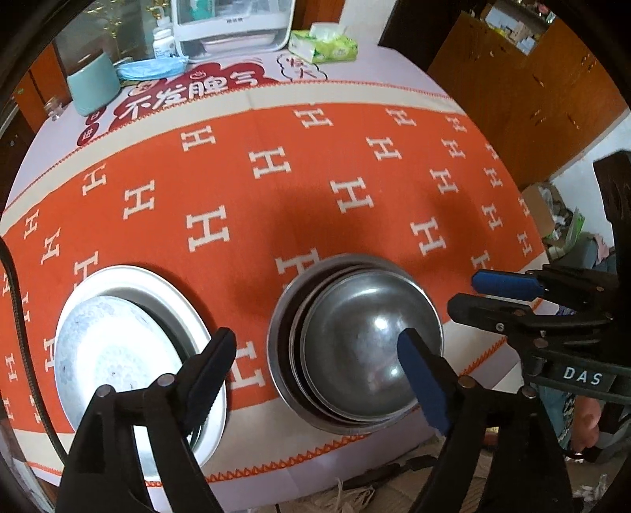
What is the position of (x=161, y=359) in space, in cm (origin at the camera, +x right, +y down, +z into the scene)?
(-13.5, 8.1, 17.2)

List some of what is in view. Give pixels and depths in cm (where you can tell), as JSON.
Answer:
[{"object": "teal cup", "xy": [92, 89]}, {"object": "orange cloth", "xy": [275, 197], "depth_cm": 26.1}, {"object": "bench", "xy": [394, 91], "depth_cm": 39.2}, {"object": "green tissue pack", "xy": [323, 43]}, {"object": "white appliance", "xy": [233, 23]}]

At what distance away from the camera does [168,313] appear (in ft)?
0.620

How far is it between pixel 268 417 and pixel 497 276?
8.82 inches

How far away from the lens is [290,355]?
6.31 inches

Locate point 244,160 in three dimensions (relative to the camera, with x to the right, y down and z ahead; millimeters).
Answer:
(-85, -132, 269)

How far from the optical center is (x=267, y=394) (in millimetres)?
199

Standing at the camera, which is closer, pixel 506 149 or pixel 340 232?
pixel 340 232

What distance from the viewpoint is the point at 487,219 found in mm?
321

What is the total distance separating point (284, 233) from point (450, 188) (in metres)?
0.270

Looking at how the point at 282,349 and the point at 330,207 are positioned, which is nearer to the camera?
the point at 282,349

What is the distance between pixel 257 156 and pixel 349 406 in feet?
0.927

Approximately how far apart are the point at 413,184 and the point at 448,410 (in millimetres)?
311

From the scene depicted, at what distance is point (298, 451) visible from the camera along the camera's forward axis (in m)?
0.185

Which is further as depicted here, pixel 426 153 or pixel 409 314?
pixel 426 153

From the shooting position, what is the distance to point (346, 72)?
38.8 cm

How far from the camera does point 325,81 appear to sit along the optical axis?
360 mm

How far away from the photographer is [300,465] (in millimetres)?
180
